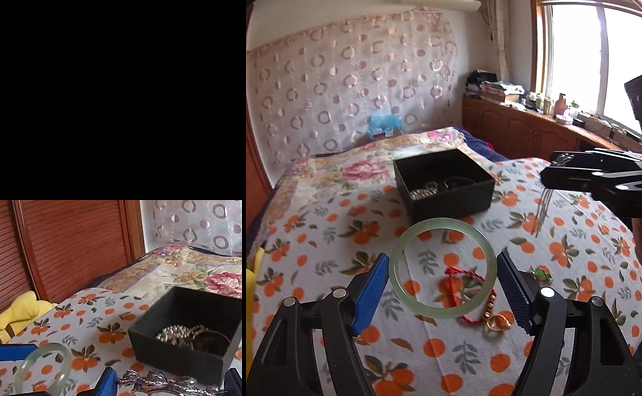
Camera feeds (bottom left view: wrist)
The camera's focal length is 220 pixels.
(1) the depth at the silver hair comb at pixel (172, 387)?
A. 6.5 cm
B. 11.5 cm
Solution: B. 11.5 cm
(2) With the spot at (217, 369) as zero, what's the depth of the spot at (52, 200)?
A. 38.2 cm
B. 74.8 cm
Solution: B. 74.8 cm
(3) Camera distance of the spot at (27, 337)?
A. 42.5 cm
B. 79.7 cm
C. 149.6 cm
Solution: A. 42.5 cm
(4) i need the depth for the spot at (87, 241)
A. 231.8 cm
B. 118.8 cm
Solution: B. 118.8 cm
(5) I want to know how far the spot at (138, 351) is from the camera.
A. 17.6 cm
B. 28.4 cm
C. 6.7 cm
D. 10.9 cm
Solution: B. 28.4 cm
